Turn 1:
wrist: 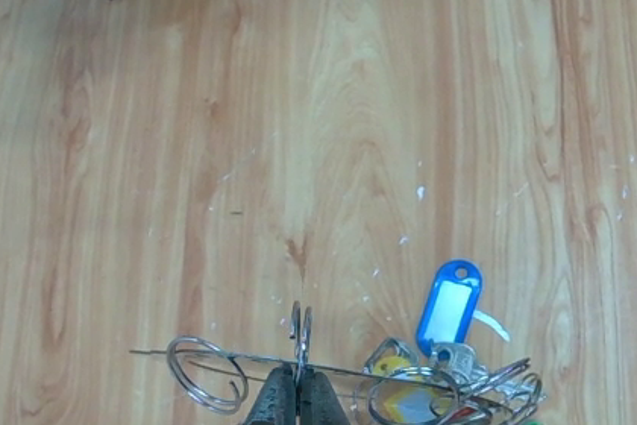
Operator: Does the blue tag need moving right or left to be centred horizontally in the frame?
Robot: left
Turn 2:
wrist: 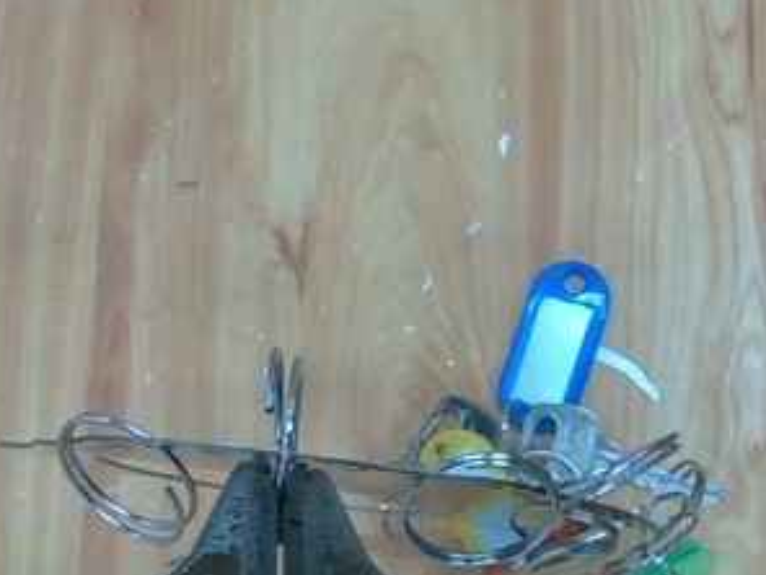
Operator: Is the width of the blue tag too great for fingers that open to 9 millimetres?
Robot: yes
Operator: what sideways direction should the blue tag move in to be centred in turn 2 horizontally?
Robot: left
